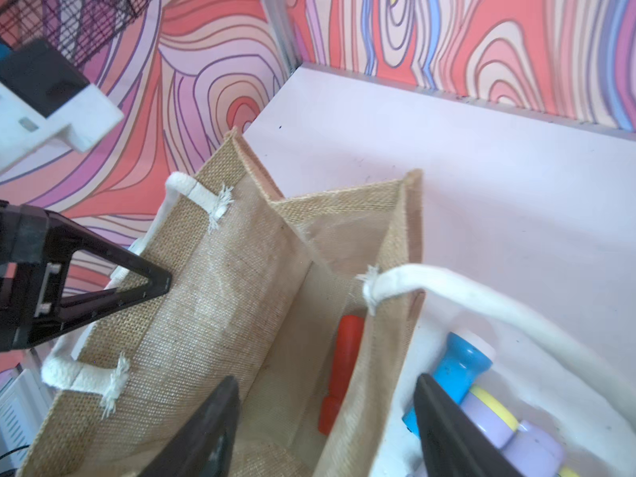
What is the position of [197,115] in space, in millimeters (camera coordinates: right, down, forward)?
(-250, -238, 566)

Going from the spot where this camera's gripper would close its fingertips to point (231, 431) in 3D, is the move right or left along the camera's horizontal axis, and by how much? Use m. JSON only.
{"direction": "left", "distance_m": 0.032}

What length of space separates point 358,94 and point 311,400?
52.7cm

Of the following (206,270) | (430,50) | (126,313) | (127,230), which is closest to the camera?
(126,313)

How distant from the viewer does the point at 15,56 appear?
137 millimetres

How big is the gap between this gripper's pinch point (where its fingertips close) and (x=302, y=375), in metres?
0.274

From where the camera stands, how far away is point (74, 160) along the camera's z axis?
1.447 feet

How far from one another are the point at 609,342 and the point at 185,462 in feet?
1.362

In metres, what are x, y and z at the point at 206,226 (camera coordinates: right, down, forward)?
(-0.096, -0.009, 0.234)

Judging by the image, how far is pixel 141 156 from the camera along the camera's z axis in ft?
1.678

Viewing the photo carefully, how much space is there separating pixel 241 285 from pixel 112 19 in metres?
0.392

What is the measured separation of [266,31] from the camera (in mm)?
608

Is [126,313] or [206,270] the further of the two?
[206,270]

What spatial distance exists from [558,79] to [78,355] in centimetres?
62.7

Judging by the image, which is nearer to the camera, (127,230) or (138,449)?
(138,449)

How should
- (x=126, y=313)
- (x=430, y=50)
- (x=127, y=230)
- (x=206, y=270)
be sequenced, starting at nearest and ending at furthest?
(x=126, y=313) < (x=206, y=270) < (x=430, y=50) < (x=127, y=230)

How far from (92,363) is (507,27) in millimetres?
602

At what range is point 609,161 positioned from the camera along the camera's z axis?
1.195ft

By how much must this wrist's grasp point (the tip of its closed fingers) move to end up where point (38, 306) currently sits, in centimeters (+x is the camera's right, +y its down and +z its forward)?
(-15.6, -1.6, 5.6)

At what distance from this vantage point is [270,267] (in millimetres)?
299

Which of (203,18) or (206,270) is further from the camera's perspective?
(203,18)

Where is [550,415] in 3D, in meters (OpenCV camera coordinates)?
(0.242, 0.172, 0.269)

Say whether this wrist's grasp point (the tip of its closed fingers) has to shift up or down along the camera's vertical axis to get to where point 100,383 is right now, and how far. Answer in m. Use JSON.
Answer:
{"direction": "down", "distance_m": 0.041}

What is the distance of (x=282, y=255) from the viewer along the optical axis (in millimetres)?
312

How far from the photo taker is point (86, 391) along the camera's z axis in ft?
0.593

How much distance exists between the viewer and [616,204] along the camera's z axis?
0.338 meters

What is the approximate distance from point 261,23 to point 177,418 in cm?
68.6
